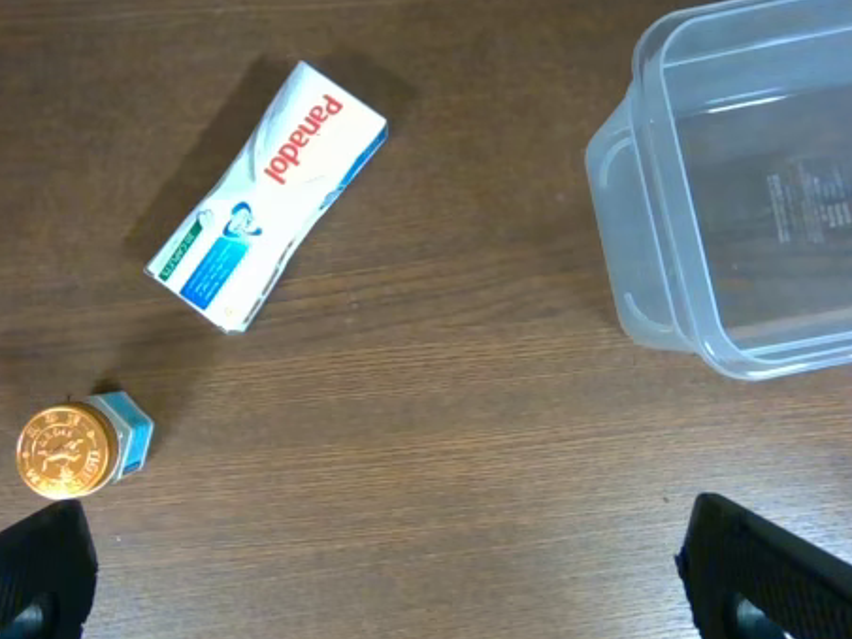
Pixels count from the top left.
To be in line with the container at (x=792, y=151), the fingertips should slide 8.1 inches to the right.
The remaining forward travel before the fingers are even with the container at (x=792, y=151) is 9.7 inches.
